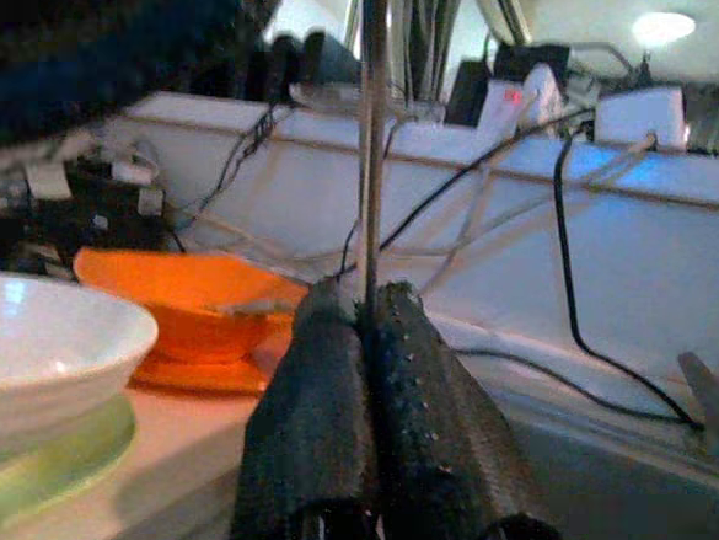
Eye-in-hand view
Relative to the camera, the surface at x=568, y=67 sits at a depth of 20in.
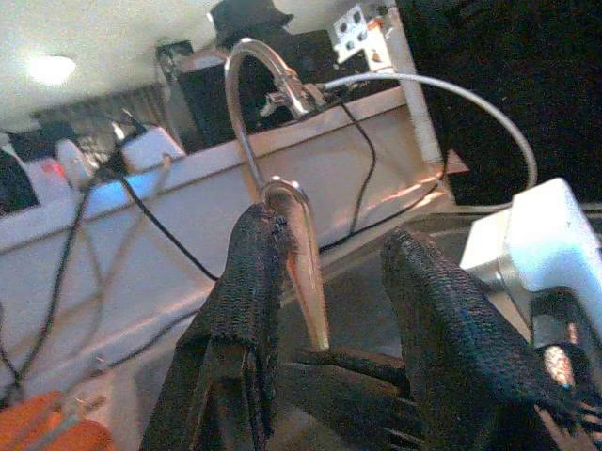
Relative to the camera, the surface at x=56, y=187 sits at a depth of 20in.
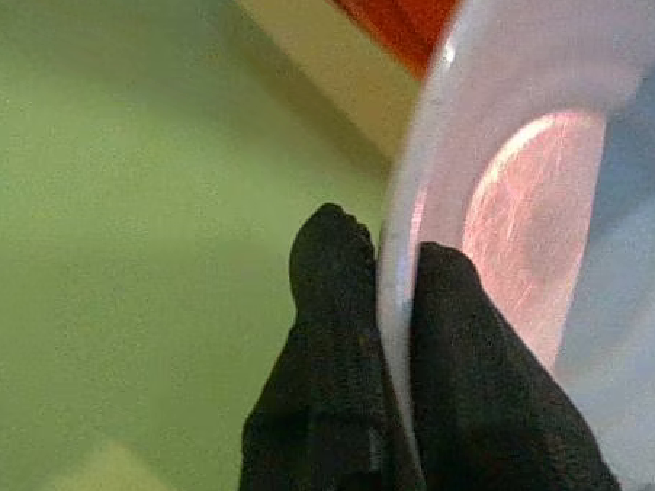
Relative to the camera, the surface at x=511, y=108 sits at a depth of 4in.
